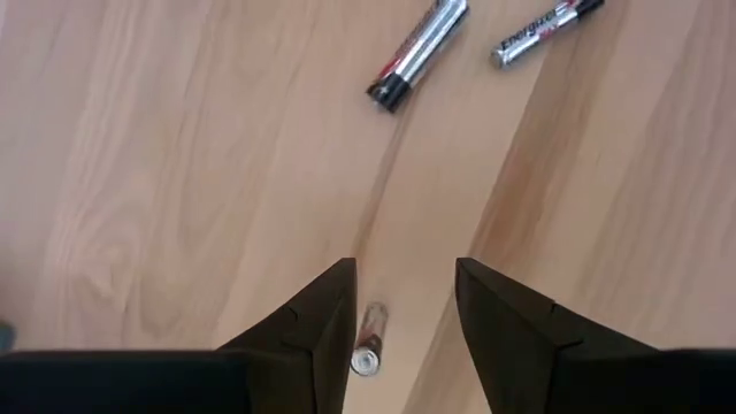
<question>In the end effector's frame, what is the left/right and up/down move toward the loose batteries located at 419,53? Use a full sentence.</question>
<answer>To center the loose batteries located at 419,53 on the tool axis, the gripper moves 0.8 centimetres right and 6.4 centimetres up.</answer>
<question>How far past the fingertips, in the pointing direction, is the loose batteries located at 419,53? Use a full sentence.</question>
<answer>In the gripper's forward direction, the gap from the tips to the loose batteries located at 419,53 measures 6.0 centimetres.</answer>
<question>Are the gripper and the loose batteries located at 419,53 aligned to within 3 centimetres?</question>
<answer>No</answer>
